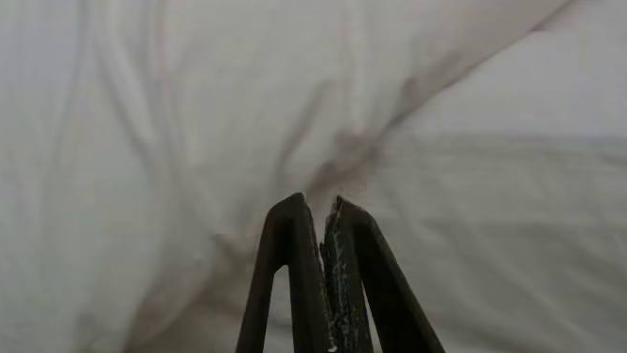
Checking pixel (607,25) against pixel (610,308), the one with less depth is pixel (610,308).
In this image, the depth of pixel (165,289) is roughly 40.0cm.
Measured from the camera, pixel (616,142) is 42.4cm away.
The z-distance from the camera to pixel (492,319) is 46.8cm.
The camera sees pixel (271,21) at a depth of 42.2cm.
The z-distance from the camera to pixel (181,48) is 40.7cm.
